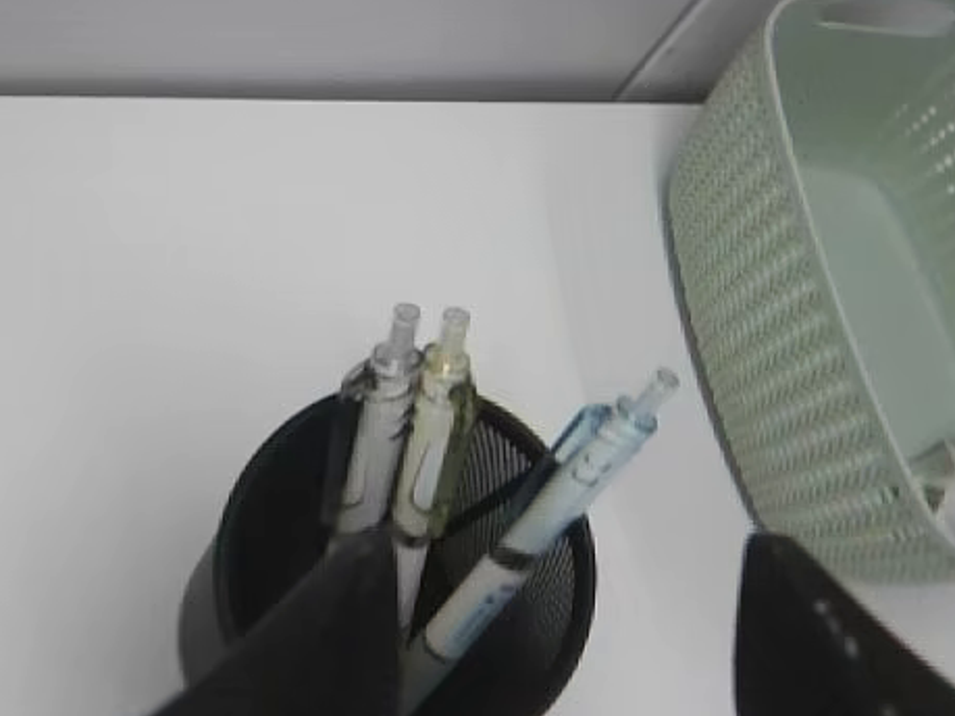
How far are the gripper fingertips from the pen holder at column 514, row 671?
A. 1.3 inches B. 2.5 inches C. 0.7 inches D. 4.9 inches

D. 4.9 inches

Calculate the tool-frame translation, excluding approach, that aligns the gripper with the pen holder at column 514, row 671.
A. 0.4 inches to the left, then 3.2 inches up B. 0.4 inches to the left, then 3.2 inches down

B. 0.4 inches to the left, then 3.2 inches down

